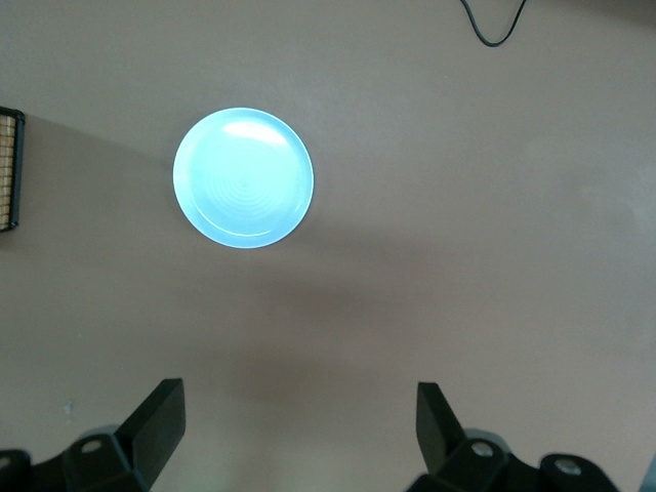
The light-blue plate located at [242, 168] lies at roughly 21.2 in from the camera.
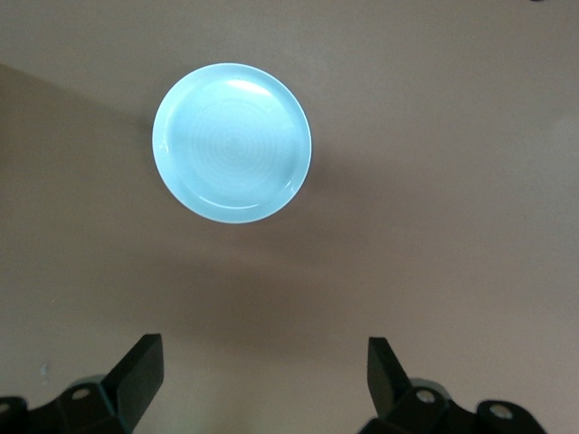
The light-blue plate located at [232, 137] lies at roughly 16.6 in from the camera.
